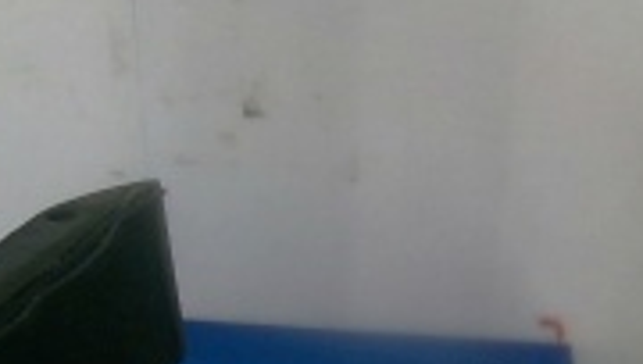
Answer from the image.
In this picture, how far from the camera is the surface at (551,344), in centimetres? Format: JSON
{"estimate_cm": 28.4}
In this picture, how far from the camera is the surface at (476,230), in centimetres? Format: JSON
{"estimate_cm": 28.0}
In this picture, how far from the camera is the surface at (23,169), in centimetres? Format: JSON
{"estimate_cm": 31.4}
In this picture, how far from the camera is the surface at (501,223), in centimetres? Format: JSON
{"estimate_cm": 27.7}
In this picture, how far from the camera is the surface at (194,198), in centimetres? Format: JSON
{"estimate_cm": 30.1}
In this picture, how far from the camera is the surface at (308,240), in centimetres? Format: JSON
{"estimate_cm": 29.6}
